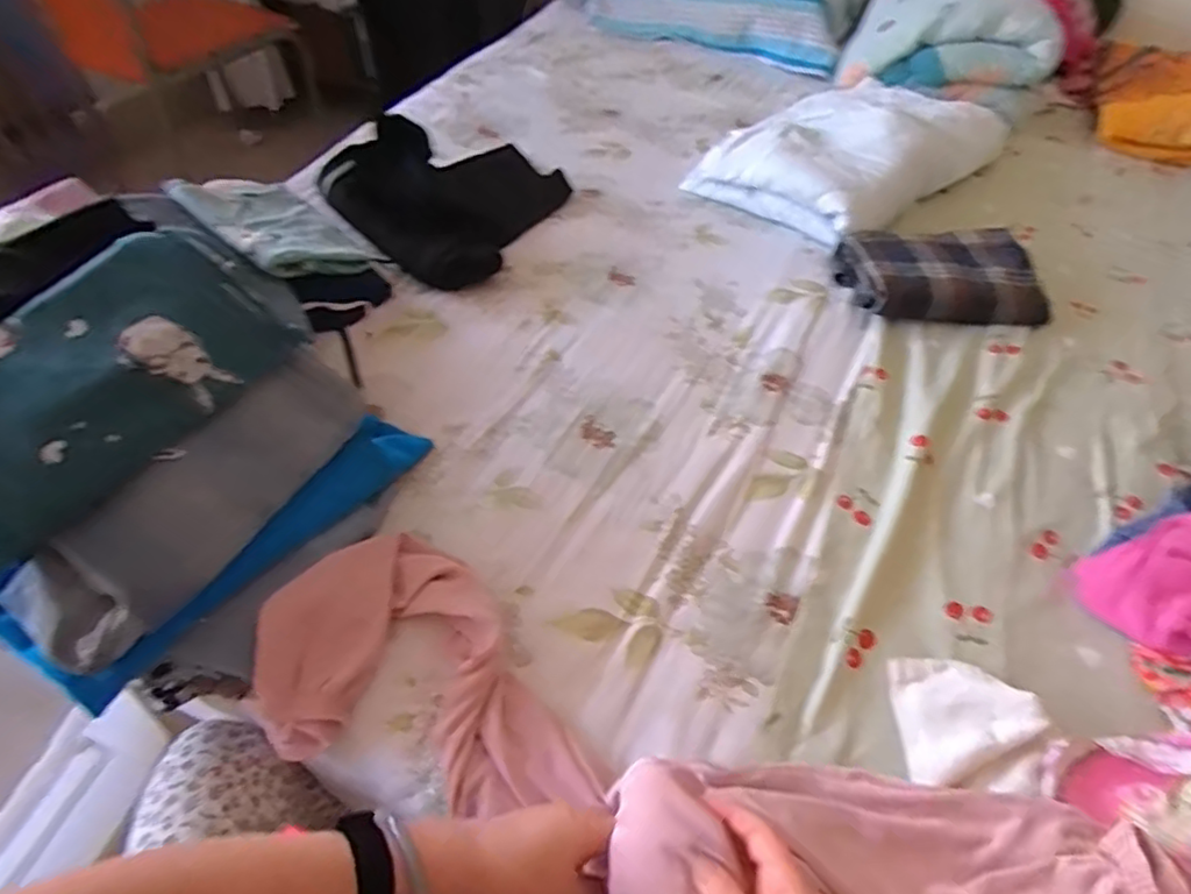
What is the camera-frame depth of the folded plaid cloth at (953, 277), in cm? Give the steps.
Edge pixels: (833, 276), (1036, 276)
Real span across the view ≈ 29.1 cm
Span in the image = 1036 - 833 = 203 px
Focal length ≈ 680 px
Distance from the camera = focal length · real span / span in the image = 680 · 29.1 / 203 = 97.5 cm
